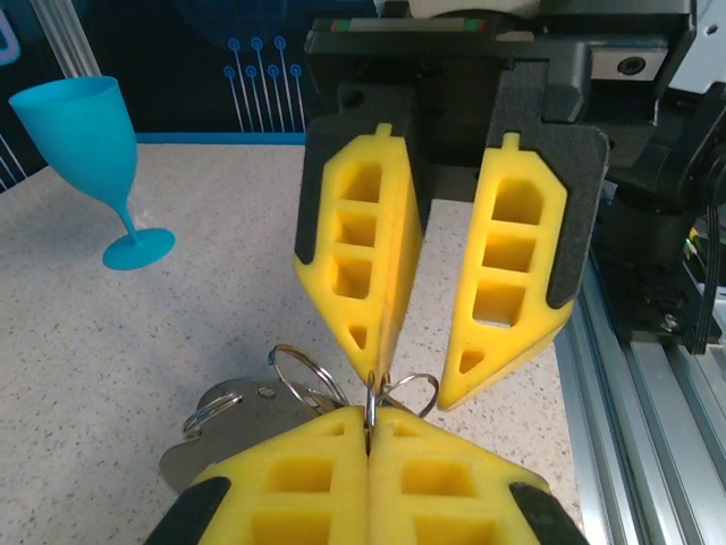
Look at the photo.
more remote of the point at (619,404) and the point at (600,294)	the point at (600,294)
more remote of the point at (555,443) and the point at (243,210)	the point at (243,210)
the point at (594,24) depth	10.7 cm
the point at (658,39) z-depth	10.5 cm
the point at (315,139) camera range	11.3 cm
